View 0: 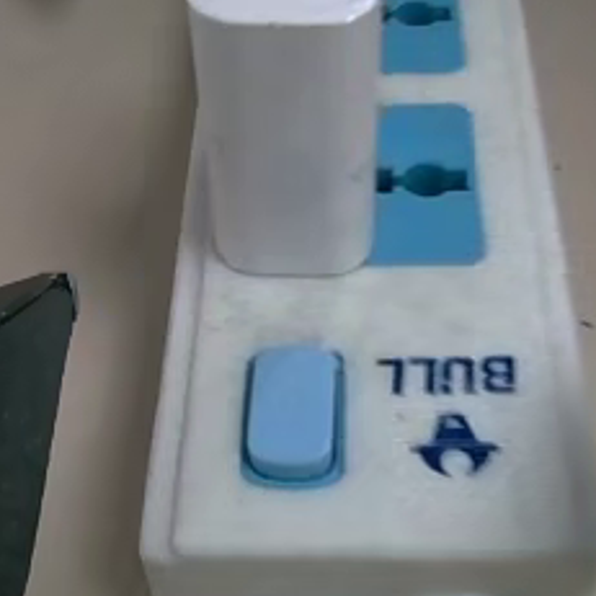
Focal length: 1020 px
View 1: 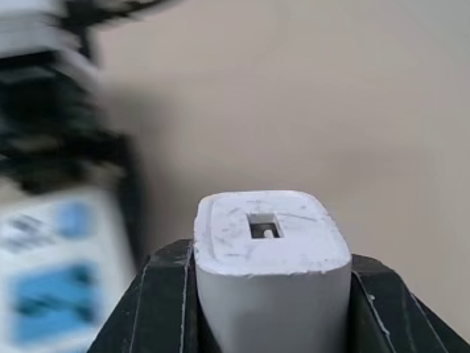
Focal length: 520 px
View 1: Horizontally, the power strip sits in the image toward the left.
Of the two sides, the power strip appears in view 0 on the right.
